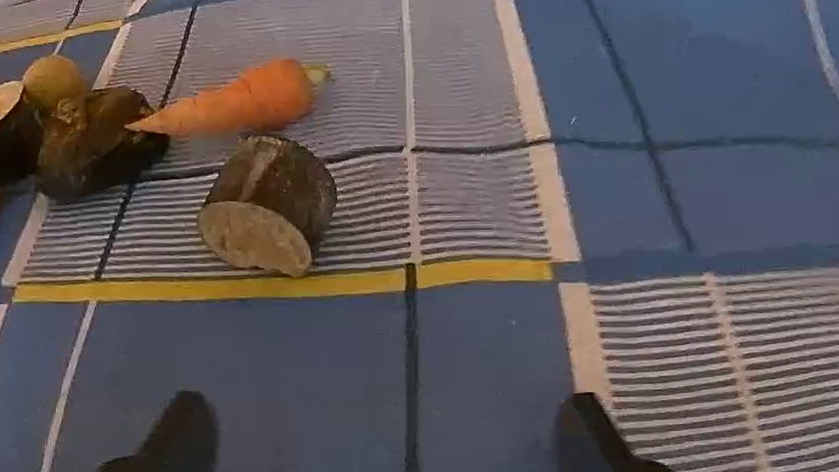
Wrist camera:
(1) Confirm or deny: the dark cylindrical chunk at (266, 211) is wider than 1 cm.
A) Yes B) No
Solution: A
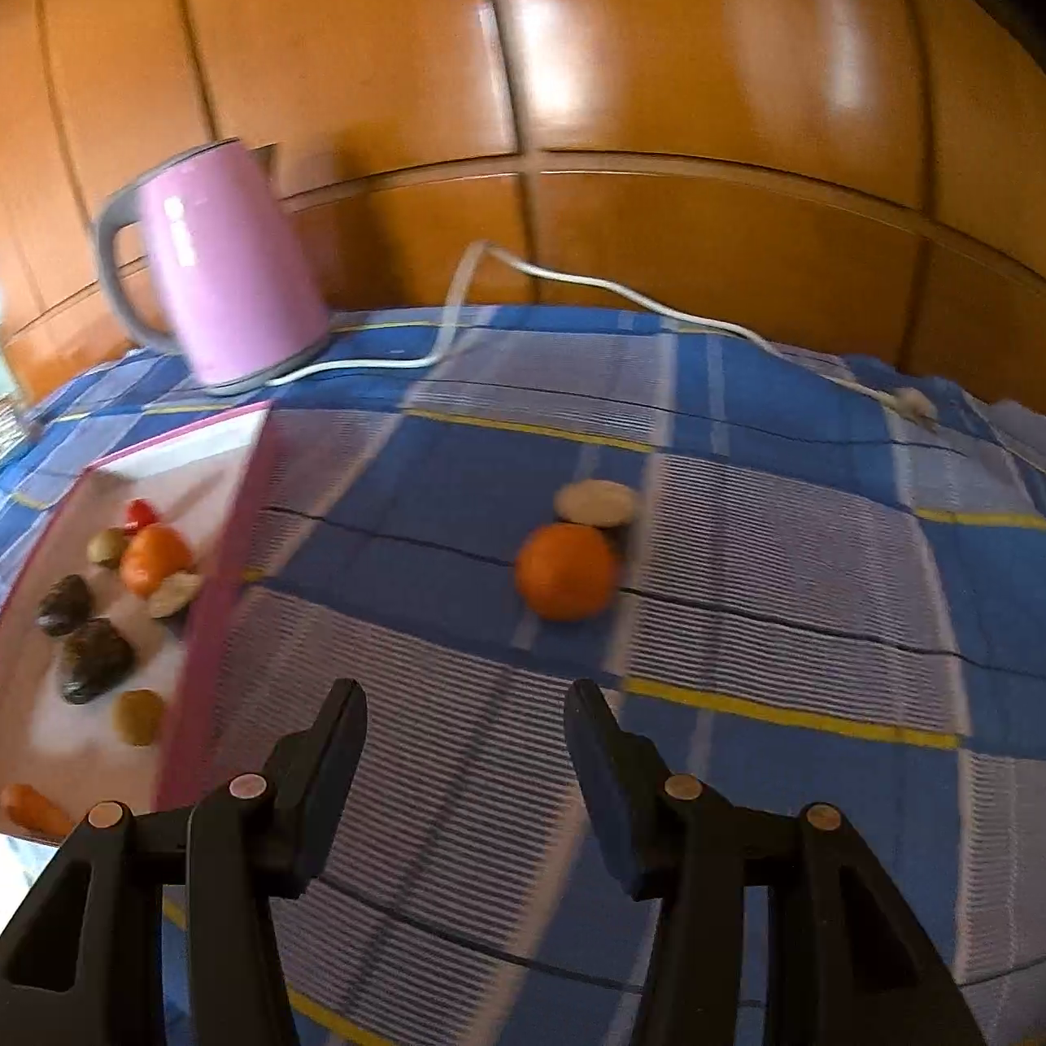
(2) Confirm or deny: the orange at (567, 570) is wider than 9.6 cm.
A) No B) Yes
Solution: A
